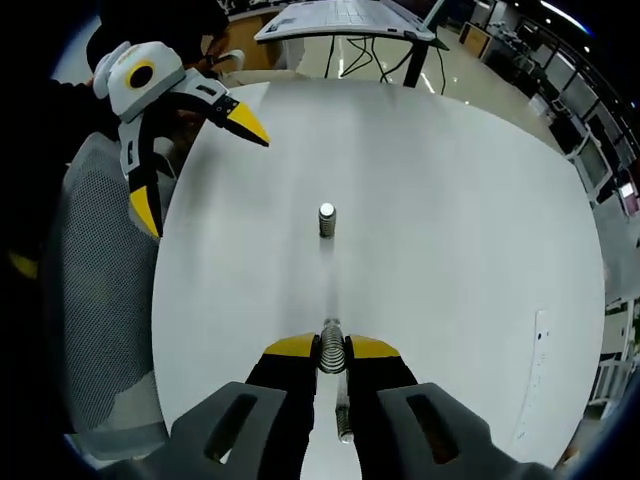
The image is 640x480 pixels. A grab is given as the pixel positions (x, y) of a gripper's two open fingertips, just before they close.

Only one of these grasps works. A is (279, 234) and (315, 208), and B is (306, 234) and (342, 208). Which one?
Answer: B

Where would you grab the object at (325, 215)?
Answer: [[308, 223], [345, 224]]

